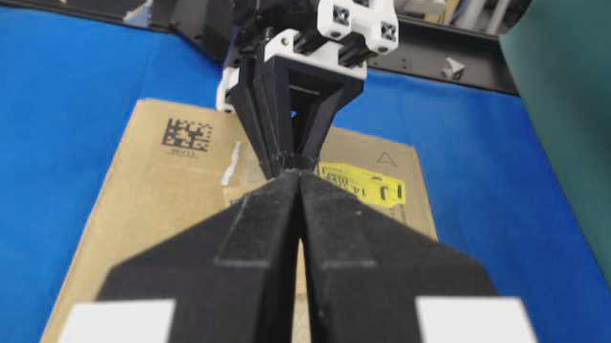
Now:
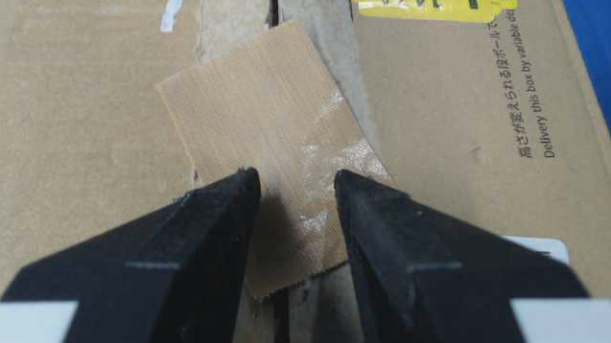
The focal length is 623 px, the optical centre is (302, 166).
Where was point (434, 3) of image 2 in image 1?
[363, 193]
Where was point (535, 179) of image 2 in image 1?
hidden
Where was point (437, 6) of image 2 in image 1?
[364, 195]
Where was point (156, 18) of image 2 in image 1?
[219, 177]
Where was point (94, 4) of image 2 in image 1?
[187, 166]
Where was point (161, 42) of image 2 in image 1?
[221, 189]
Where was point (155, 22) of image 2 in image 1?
[219, 179]
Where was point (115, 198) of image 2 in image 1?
hidden
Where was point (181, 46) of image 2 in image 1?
[231, 192]
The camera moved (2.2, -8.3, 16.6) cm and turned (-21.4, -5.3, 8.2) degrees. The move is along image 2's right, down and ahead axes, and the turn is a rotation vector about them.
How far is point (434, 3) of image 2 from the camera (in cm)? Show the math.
In image 1: (363, 193)
Lens distortion: small
With the camera's turn undone = (363, 193) rotated by (21.4, 5.3, -8.2) degrees = (414, -63)
Shift in y = -63 - 3 = -66 px
Pixels from centre = -63 - 166 = -229 px
Depth = (focal length * move down - pixels from centre * move ahead) / shift = (623 * (-8.3) - (-229) * 16.6) / (-66) = (-5170.9 - (-3801.4)) / (-66) = -1369.5 / (-66) = 20.8 cm
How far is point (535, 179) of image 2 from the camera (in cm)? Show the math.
In image 1: hidden, so can't triangulate
Estimated depth ~ 18.0 cm
